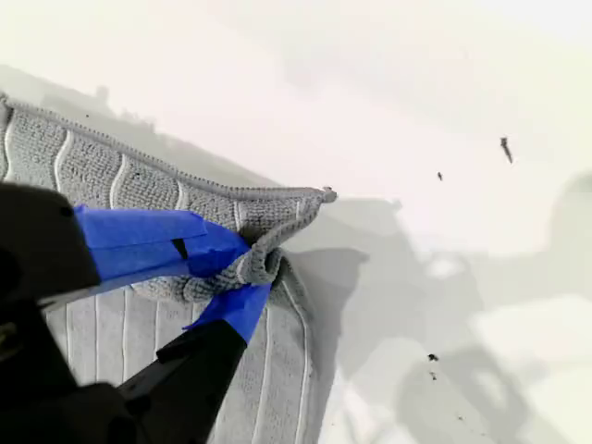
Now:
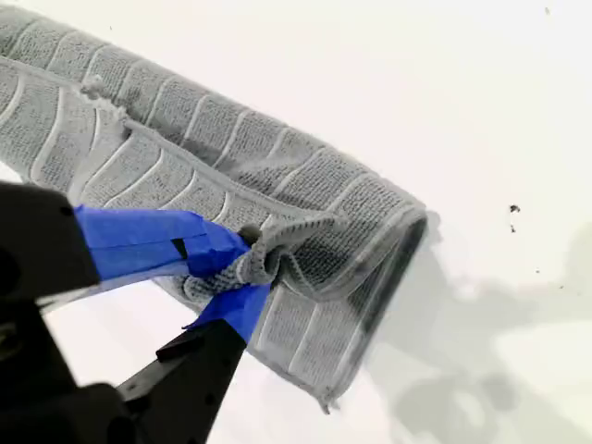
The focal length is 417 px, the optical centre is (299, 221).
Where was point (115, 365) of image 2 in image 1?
out of view
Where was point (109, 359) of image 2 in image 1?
out of view
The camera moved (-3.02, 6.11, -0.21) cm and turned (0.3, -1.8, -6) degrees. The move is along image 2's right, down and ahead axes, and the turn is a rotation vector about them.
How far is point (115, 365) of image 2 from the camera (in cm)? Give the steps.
In image 1: out of view, so can't triangulate
Estimated depth ≈ 30.5 cm
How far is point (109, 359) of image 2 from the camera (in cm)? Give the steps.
In image 1: out of view, so can't triangulate
Estimated depth ≈ 30.7 cm
